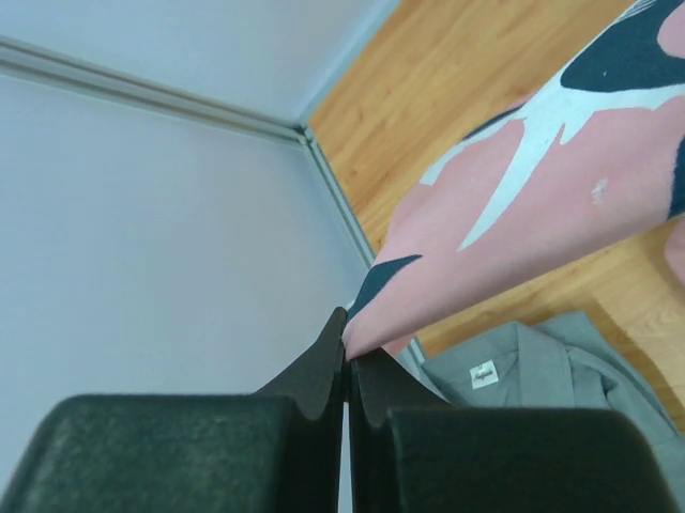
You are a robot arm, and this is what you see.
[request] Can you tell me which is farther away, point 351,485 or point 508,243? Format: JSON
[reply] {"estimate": "point 508,243"}
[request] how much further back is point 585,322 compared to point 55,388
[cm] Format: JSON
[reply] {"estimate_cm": 6.0}
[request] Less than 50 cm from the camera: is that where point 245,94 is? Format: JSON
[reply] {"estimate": false}
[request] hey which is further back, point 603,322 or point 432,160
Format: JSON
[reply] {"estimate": "point 432,160"}
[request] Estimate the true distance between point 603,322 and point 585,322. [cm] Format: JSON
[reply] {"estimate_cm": 4.9}
